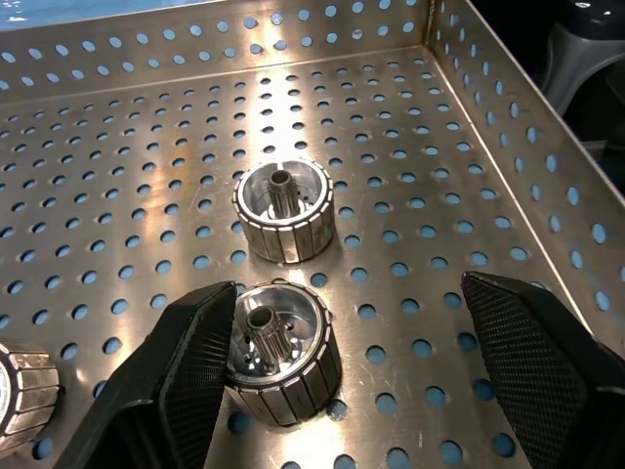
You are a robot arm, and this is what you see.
### Check if pixel <74, 62> is closer to camera than the small shiny ribbed metal roller at <282, 353>.
No

### Along the viewing direction, how far away is pixel <307, 270> in centimeters?
14.3 centimetres

### Which of these is closer to the viewer: pixel <54, 263> or pixel <232, 17>?
Pixel <54, 263>

### From where this photo was taken, how far away is pixel <78, 30> in centimeters?
20.2 centimetres

### If I drew a straight line from pixel <307, 270> to the small shiny ribbed metal roller at <282, 353>, how long would it be in centimeters?
4.8 centimetres

